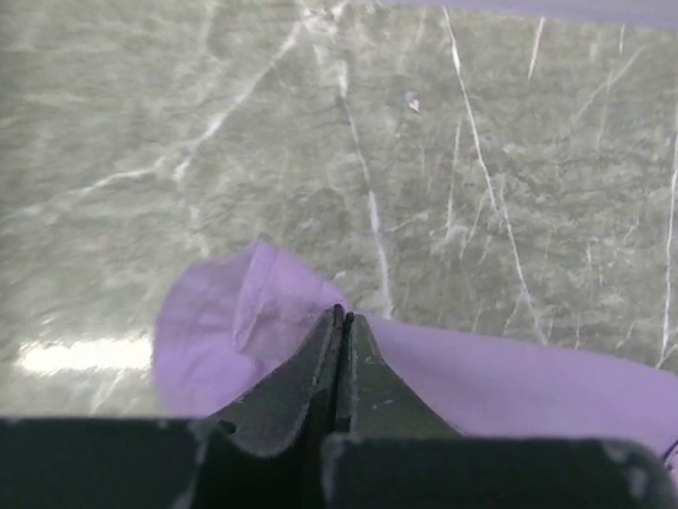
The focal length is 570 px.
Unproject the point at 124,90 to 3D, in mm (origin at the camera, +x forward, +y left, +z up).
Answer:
(422, 156, 119)

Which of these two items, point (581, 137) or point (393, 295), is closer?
point (393, 295)

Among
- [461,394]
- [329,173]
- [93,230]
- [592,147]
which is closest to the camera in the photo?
[461,394]

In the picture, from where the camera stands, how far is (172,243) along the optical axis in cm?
40.4

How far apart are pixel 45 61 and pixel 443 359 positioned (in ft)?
1.149

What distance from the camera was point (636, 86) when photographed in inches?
19.51

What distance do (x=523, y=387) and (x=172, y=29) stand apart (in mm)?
366

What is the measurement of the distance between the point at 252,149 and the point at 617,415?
0.327 m

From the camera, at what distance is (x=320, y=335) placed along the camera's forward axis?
0.124 metres

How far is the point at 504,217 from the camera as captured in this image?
44.9cm

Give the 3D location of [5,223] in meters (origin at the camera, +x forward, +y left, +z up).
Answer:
(0.391, 0.223, 0.021)

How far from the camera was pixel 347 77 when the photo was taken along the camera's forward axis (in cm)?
45.2

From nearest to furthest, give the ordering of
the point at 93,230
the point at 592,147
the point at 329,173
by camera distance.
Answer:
the point at 93,230, the point at 329,173, the point at 592,147

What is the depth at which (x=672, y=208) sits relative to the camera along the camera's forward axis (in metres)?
0.475

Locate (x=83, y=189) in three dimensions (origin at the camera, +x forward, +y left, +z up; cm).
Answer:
(40.3, 17.7, 4.5)

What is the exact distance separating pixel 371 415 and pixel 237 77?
0.398m

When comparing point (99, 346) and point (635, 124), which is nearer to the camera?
point (99, 346)

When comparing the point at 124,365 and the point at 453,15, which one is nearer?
the point at 124,365

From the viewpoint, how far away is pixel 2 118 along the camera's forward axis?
0.404m

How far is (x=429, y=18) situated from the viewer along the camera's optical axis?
1.559ft

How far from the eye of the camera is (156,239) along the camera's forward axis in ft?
1.323

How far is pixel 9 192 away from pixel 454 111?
0.333 m

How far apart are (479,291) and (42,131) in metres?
0.336
